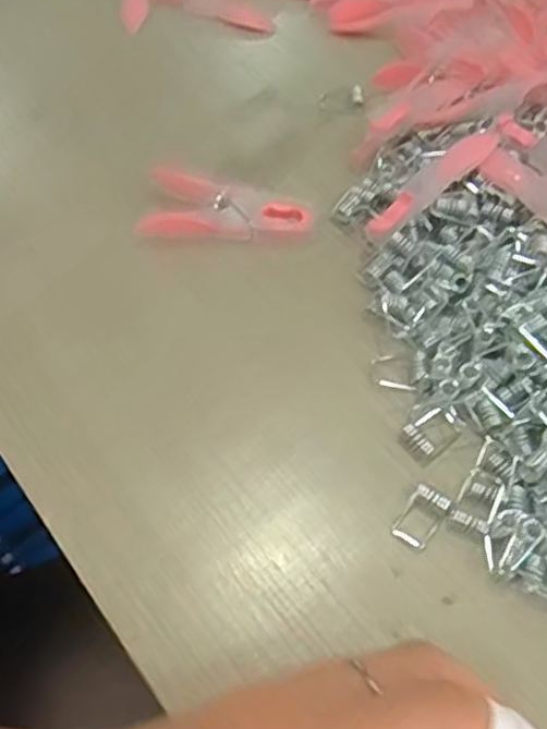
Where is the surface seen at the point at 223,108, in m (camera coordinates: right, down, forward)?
(-0.026, -0.132, 0.395)

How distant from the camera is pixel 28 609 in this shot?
0.518 m

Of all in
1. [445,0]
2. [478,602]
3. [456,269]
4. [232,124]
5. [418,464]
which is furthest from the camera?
[445,0]

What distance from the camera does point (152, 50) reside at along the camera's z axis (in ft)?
1.374

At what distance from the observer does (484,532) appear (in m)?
0.273

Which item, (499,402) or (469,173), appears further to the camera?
(469,173)

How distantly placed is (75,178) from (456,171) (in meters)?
0.174

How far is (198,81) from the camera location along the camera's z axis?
0.406 meters

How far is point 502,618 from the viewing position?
0.261 m

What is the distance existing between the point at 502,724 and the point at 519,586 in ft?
0.270

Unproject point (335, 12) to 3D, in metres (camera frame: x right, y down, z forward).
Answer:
(0.035, -0.201, 0.440)

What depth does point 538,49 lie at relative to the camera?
41.9 cm

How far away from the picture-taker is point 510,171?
1.150 ft

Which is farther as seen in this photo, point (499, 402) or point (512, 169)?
point (512, 169)

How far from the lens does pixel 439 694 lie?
18.7 centimetres

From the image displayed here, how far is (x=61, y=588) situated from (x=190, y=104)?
13.16 inches

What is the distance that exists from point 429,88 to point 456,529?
0.231m

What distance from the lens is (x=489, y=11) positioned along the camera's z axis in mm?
435

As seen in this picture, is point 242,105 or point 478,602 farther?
point 242,105

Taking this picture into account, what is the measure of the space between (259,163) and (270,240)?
5.6 cm

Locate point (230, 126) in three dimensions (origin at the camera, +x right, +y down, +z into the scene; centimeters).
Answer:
(-2.2, -12.1, 38.9)

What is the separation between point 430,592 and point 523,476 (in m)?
0.055

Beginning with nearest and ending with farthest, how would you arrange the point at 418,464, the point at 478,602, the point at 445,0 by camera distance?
the point at 478,602, the point at 418,464, the point at 445,0
